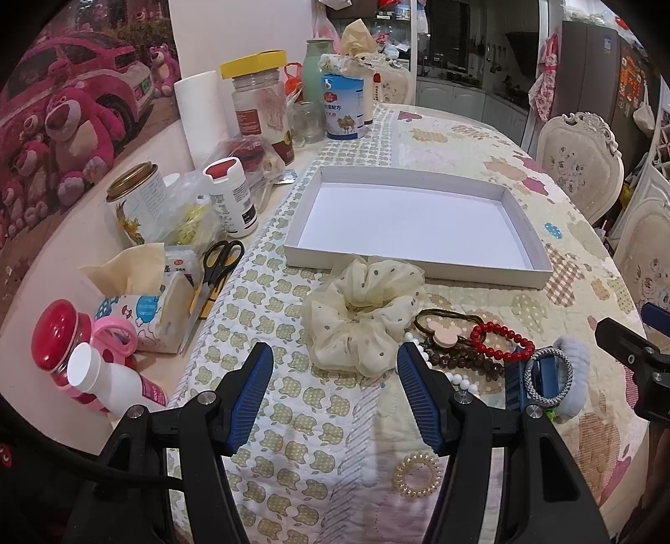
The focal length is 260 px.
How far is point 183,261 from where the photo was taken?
269mm

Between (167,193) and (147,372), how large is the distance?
0.224 metres

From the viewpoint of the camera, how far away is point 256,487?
0.502 feet

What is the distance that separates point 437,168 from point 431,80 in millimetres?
3045

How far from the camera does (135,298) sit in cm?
22.3

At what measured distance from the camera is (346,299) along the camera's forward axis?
241 millimetres

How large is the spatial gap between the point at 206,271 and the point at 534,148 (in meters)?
2.453

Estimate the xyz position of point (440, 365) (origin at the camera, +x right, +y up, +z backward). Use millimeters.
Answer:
(97, -78, -215)

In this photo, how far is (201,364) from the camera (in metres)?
0.226

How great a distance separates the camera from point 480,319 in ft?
0.785

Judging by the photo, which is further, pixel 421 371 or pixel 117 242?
pixel 117 242

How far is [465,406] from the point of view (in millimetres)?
68

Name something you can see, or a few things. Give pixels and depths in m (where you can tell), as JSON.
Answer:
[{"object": "cream dotted scrunchie", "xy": [360, 314], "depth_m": 0.224}, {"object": "paper roll", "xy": [201, 117], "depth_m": 0.338}, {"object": "clear coil hair tie", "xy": [417, 475]}, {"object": "empty shallow white box", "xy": [411, 224], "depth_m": 0.341}, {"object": "red bead bracelet", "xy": [501, 341]}]

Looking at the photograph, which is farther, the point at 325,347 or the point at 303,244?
the point at 303,244

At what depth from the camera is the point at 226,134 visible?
1.281ft

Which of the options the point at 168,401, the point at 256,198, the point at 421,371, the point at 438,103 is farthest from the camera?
the point at 438,103

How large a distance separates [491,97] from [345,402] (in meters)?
3.496

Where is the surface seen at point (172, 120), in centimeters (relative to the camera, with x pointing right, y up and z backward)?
(-28.5, 28.3, -31.9)
